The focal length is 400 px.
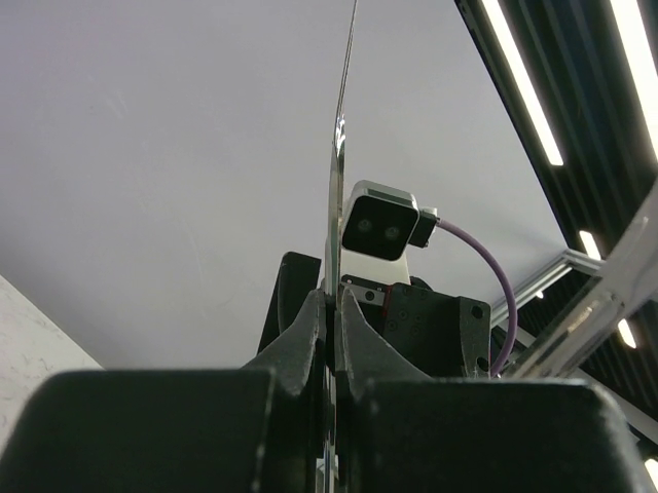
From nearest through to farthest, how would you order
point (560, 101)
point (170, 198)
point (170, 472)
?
point (170, 472) → point (170, 198) → point (560, 101)

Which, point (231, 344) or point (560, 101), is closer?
point (231, 344)

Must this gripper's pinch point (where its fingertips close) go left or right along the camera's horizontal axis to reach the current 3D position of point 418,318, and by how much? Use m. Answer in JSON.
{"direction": "right", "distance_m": 0.052}

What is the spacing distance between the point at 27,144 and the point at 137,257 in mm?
249

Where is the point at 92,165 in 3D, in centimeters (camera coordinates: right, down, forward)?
(-41.6, -14.1, 68.3)

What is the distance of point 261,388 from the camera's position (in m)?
0.034

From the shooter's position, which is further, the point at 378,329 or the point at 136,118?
the point at 136,118

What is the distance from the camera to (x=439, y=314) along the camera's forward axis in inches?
9.63

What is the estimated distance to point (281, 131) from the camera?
73.4 centimetres

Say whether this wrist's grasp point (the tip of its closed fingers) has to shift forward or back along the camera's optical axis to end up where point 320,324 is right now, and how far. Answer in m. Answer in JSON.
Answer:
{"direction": "back", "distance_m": 0.042}

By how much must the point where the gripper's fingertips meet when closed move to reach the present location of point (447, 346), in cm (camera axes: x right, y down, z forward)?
(6.8, 3.9, 8.6)

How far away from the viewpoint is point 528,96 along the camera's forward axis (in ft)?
7.020

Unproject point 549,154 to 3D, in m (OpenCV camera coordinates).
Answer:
(1.273, -0.555, 2.371)

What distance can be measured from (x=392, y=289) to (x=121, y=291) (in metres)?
0.668

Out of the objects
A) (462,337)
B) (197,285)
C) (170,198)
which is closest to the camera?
(462,337)

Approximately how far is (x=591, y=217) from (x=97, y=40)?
8.865 feet

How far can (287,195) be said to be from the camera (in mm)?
770

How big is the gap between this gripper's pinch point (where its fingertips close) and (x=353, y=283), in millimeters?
102

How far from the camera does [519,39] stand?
1.961 metres

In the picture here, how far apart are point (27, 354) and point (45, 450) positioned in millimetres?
734

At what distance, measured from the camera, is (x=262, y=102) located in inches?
28.07

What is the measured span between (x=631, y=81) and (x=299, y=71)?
1.622 metres

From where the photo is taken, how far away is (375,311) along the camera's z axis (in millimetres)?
246

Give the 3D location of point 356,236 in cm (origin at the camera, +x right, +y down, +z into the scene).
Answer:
(1.4, -0.7, 25.8)

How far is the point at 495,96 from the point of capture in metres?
0.781

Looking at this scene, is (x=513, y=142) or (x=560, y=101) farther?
(x=560, y=101)

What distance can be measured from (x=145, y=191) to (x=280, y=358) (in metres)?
0.719
